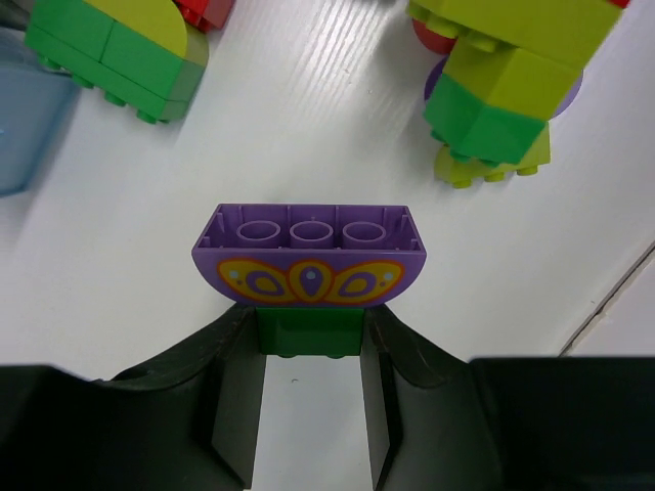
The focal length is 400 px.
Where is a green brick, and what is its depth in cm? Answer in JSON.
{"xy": [169, 76], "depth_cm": 17.4}
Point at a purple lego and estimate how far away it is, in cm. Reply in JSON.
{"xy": [264, 255], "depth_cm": 10.6}
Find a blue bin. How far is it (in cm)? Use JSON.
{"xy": [37, 96], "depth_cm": 18.2}
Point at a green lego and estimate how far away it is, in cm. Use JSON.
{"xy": [290, 331], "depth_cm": 12.3}
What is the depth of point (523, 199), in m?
0.220
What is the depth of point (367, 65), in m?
0.200
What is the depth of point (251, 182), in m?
0.218
